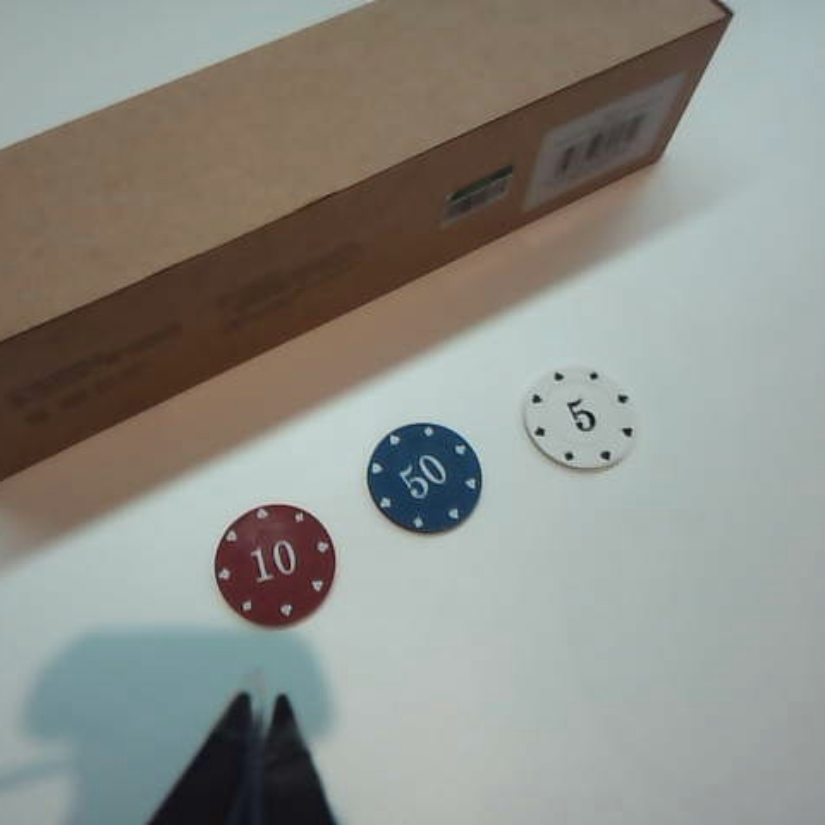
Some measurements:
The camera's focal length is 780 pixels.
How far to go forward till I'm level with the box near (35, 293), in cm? The box: 13.9 cm.
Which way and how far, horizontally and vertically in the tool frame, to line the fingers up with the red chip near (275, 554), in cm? To line the gripper up with the red chip near (275, 554) in its own frame, it should move 1.1 cm left and 8.2 cm down.
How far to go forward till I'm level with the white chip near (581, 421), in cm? The white chip near (581, 421): 17.3 cm.
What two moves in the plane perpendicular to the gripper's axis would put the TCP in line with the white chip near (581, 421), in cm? The gripper should go 9.4 cm right and 5.5 cm down.
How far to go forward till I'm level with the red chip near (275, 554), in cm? The red chip near (275, 554): 13.4 cm.
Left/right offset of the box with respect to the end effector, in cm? 7.4 cm left, approximately.
